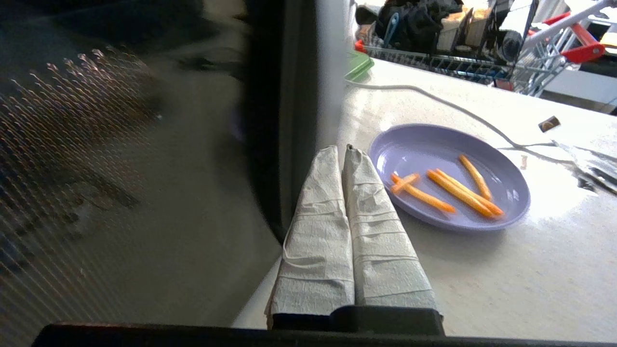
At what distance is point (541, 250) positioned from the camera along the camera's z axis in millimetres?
324

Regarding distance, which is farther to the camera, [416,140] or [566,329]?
[416,140]

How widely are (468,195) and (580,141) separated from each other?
11.86 inches

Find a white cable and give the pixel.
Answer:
(435,98)

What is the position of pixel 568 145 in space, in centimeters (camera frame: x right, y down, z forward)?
(40.5, -4.6, 48.3)

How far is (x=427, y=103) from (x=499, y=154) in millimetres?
170

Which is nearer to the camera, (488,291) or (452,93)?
(488,291)

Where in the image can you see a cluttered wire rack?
(458, 29)

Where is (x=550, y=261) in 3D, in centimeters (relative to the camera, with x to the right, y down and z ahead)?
(24.5, 8.9, 31.4)

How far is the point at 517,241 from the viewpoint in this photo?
1.086 feet

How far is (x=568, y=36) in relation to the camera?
0.869 meters

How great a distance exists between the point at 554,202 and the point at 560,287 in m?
0.139

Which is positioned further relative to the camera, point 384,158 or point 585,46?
point 585,46

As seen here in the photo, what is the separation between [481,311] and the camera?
10.43 inches

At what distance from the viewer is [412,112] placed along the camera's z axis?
0.513 meters

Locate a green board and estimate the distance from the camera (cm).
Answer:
(358, 65), 55.8 cm

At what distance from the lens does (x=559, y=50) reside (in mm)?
860

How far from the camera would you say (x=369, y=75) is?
59.2cm

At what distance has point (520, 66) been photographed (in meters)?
0.870

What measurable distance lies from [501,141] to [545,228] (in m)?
0.168
